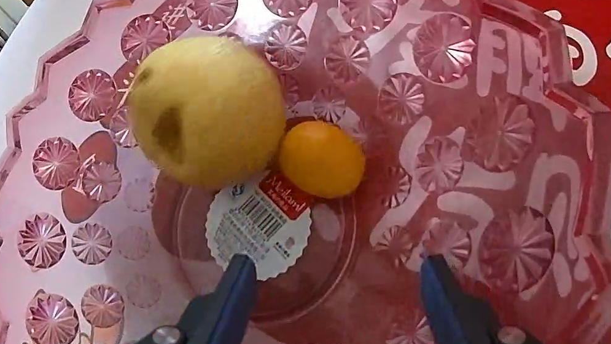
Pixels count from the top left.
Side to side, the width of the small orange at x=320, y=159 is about 1.4 in.
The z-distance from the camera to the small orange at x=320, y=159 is 6.0 in.
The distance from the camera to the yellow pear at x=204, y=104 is 5.3 in.
